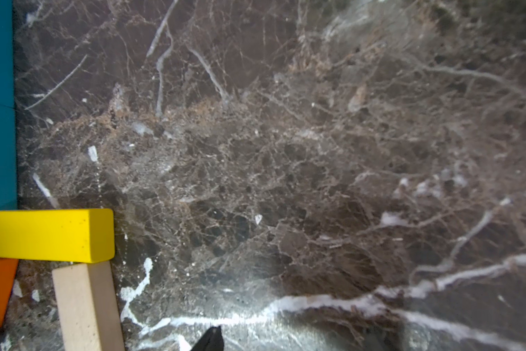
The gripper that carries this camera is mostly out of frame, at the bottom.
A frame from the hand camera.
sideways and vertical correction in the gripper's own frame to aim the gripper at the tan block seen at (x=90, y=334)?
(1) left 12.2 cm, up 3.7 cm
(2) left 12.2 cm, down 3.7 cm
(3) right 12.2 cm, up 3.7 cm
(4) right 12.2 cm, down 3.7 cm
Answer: 2
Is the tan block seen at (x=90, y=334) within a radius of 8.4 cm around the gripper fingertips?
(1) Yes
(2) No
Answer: 2
